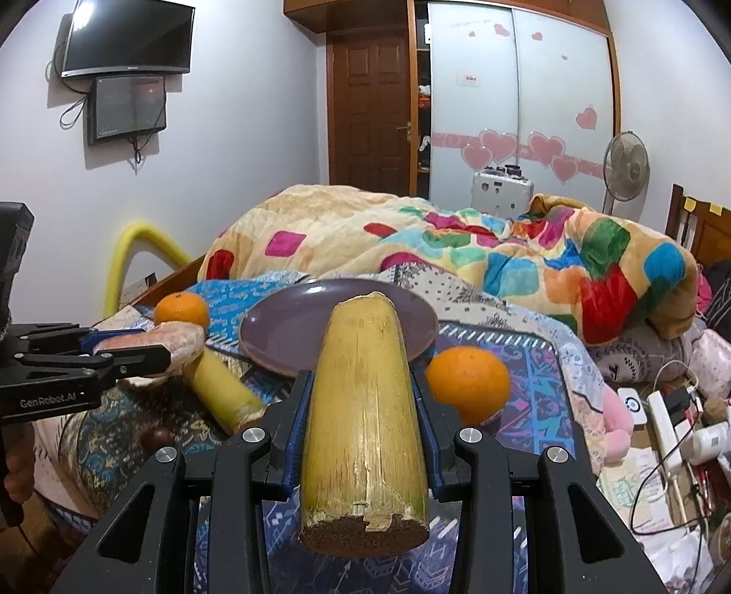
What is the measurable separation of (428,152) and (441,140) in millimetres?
133

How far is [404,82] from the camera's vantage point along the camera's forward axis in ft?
6.91

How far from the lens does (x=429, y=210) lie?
994 mm

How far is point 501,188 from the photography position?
4.872ft

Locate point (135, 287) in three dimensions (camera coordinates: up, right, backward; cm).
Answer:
(5.3, -105.0, -106.2)

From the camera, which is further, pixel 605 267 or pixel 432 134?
pixel 432 134

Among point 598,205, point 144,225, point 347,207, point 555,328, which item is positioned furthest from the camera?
point 598,205

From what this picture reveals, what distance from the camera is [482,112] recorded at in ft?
5.26

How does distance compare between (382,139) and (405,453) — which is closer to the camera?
(405,453)

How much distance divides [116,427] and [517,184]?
5.954ft

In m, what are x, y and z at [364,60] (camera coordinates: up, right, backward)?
(2.189, 0.002, -2.093)

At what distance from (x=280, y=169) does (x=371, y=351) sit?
231.5cm

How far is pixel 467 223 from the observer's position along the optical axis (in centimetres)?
97.2

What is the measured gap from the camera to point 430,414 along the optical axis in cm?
8.5

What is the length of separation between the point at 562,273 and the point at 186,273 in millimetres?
910

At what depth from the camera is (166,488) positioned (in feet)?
0.15

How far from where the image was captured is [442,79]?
1584mm
